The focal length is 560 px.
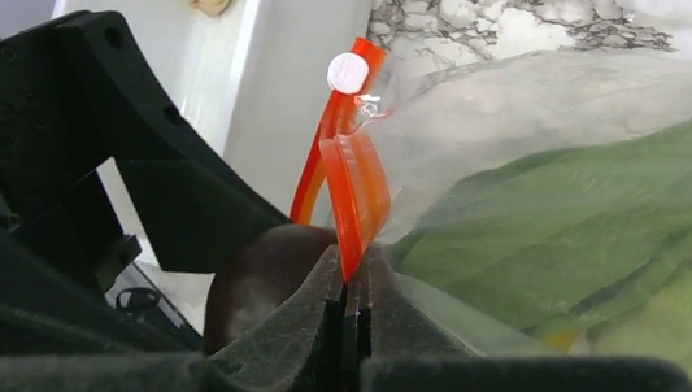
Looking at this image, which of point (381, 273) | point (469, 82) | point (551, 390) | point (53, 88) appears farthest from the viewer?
point (469, 82)

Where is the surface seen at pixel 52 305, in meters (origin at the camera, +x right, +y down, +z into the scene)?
(-0.071, 0.026, 0.140)

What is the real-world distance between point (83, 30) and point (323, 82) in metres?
0.273

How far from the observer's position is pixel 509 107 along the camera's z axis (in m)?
0.379

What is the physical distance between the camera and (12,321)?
5.31 inches

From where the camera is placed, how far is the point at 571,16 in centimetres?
37.7

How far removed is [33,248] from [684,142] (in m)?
0.298

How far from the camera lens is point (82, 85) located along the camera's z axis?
193mm

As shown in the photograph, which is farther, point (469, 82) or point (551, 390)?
point (469, 82)

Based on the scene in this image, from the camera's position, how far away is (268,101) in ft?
1.275

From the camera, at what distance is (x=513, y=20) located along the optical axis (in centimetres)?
40.5

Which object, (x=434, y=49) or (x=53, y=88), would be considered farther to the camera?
(x=434, y=49)

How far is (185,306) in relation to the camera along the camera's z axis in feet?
1.928

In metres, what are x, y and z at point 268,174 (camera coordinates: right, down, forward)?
(-0.054, -0.015, 0.400)

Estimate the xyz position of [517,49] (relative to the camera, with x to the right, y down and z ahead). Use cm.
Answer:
(12.4, -10.6, 39.8)

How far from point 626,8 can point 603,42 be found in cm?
2.6

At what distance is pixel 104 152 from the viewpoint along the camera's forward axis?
0.674 feet

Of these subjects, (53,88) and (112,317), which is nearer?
(112,317)

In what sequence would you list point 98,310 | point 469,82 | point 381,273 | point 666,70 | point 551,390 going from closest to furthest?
point 551,390
point 381,273
point 98,310
point 666,70
point 469,82

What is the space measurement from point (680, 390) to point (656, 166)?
0.286 m

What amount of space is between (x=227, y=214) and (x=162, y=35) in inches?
19.72

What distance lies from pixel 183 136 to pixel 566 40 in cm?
28.6

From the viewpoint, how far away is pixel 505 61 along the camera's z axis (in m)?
0.402
